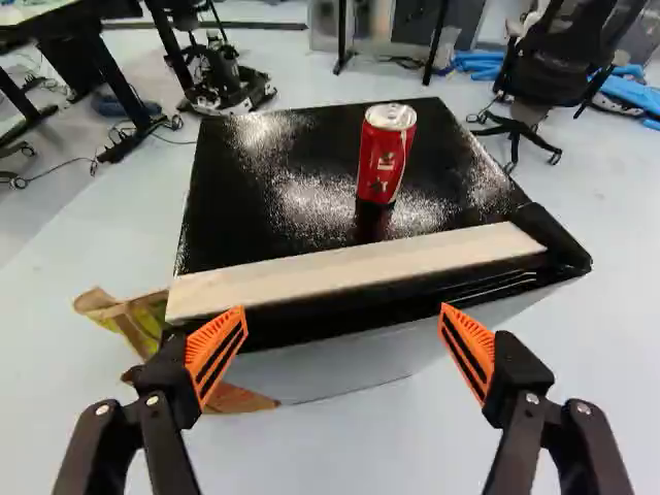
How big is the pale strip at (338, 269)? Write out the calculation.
True size ≈ 42.3 cm
Edge pixels: (168, 300), (527, 235)
Size in the image = √((527 - 168)² + (300 - 235)²) = 365 px
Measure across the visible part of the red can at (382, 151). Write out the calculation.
True size ≈ 5.3 cm
Edge pixels: (360, 146), (406, 158)
Size in the image = √((406 - 360)² + (158 - 146)²) = 48 px
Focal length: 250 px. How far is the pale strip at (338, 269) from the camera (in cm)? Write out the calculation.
Depth = focal length · true size / size in the image = 250 · 42.3 / 365 = 29.0 cm
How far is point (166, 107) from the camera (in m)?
2.058
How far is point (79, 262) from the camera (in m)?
1.205
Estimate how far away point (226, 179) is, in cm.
36.3
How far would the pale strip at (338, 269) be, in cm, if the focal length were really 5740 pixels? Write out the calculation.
Depth = focal length · true size / size in the image = 5740 · 42.3 / 365 = 665.2 cm
